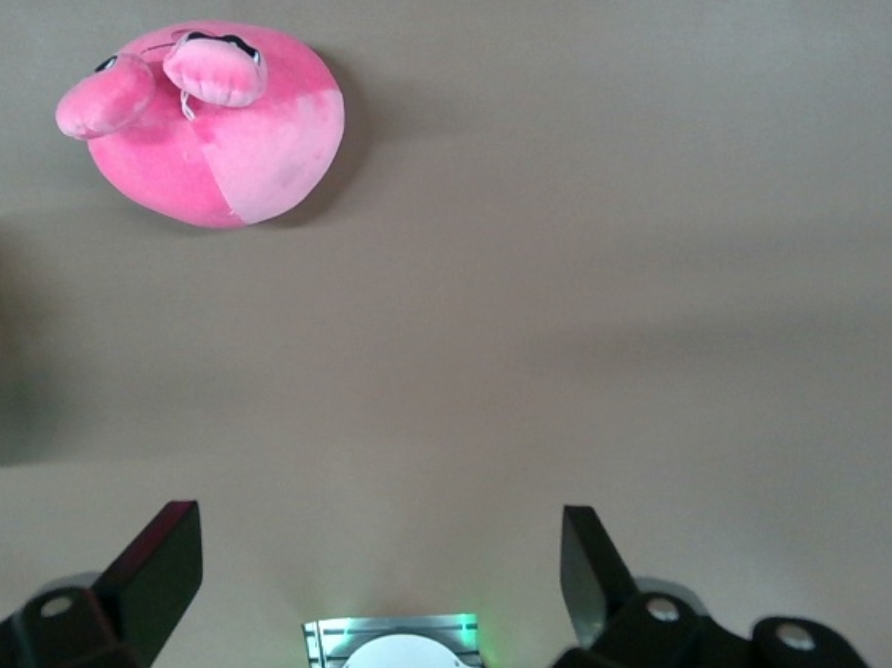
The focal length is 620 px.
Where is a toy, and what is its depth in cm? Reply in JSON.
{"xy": [211, 119], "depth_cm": 38.8}
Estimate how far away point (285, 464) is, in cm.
63.3
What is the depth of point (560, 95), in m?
0.524
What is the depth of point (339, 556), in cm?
66.6
